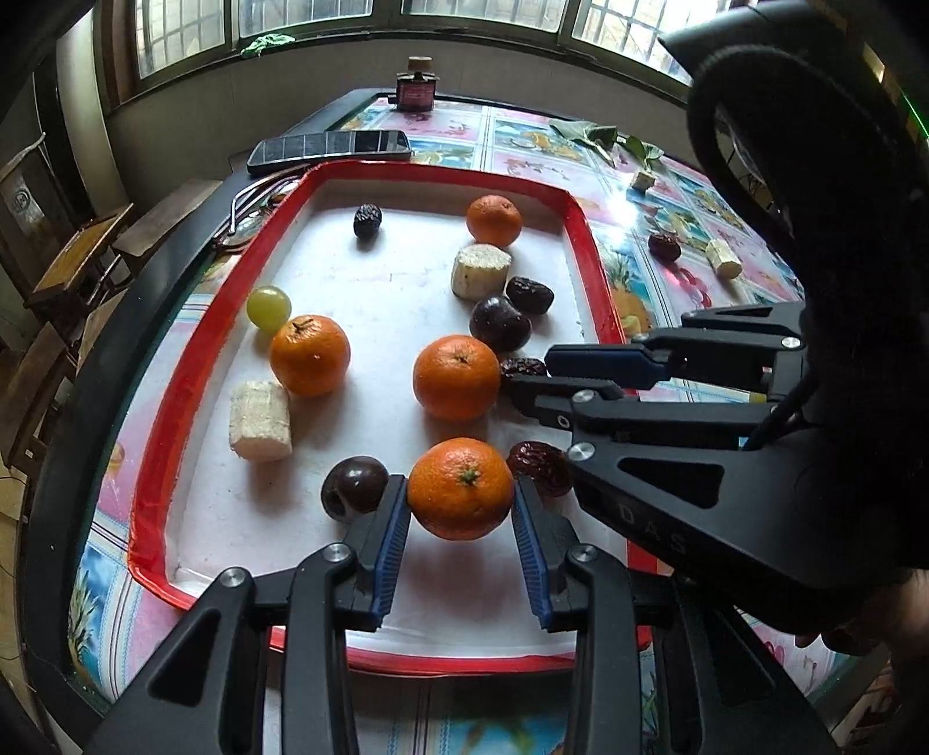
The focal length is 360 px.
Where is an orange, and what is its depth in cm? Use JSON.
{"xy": [459, 486], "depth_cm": 10.2}
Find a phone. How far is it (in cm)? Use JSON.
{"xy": [278, 153], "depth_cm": 26.1}
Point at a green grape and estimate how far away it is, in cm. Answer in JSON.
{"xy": [269, 305], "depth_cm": 15.7}
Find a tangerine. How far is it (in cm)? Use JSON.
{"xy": [311, 352], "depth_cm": 13.2}
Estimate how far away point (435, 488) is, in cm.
10.4
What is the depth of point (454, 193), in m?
0.244
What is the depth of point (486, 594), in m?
0.122
